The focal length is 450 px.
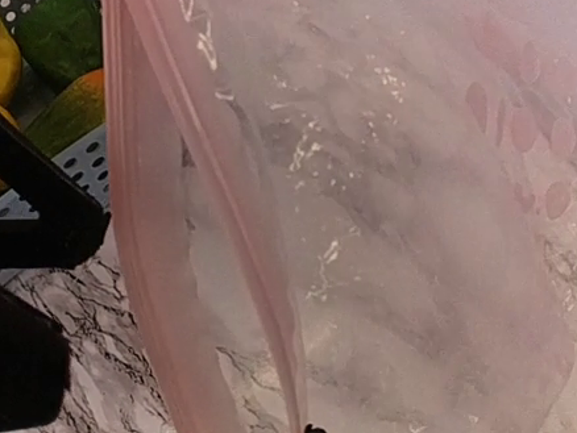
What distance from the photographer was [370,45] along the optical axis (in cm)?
38.7

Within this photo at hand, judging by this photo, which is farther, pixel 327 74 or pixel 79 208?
pixel 327 74

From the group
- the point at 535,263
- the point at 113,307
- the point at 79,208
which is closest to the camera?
the point at 79,208

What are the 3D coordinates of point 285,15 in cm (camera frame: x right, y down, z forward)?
(-0.3, -18.2, 38.3)

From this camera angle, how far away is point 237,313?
0.272m

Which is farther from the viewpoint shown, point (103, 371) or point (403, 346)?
point (403, 346)

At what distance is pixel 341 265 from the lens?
297 millimetres

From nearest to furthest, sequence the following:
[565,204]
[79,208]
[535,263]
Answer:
[79,208] < [535,263] < [565,204]

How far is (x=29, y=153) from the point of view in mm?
91

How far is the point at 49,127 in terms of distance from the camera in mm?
245

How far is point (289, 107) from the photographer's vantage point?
13.54 inches

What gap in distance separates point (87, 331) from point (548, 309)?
0.330m

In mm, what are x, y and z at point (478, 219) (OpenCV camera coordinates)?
(148, 2, 332)

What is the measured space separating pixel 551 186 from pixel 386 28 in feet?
0.692

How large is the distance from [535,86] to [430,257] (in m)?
0.219

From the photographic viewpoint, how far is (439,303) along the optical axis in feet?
0.978

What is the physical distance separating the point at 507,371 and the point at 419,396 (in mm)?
74

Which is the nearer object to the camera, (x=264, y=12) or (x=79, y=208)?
(x=79, y=208)

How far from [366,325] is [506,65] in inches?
11.69

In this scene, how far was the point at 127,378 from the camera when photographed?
246mm

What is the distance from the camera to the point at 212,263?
11.20 inches

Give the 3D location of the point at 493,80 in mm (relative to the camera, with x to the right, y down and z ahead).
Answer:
(196, -130, 393)

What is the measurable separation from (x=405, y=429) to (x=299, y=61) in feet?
0.957
